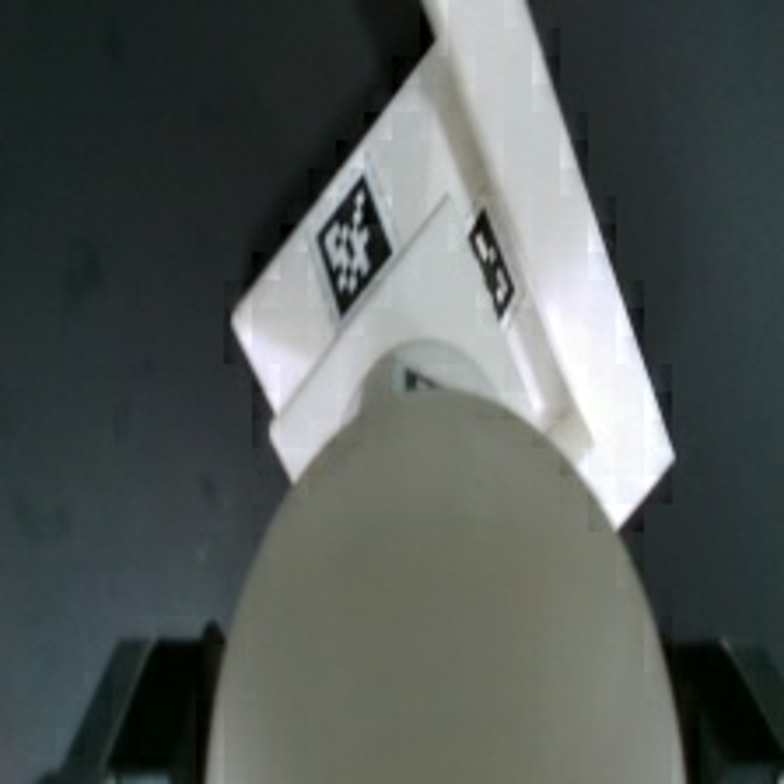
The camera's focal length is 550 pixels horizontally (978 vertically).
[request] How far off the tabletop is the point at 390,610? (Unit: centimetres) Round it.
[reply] 14 cm
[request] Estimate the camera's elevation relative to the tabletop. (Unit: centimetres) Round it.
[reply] 20 cm
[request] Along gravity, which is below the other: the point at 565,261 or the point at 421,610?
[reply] the point at 565,261
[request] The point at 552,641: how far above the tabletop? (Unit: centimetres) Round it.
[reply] 14 cm
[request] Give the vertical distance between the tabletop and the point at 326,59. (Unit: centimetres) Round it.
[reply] 0 cm
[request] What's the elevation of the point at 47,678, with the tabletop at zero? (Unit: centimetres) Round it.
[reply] 0 cm
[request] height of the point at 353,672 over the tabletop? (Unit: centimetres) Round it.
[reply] 14 cm
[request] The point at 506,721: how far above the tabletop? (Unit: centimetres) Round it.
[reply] 14 cm
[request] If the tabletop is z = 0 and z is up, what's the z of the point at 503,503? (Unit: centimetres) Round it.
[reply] 13 cm
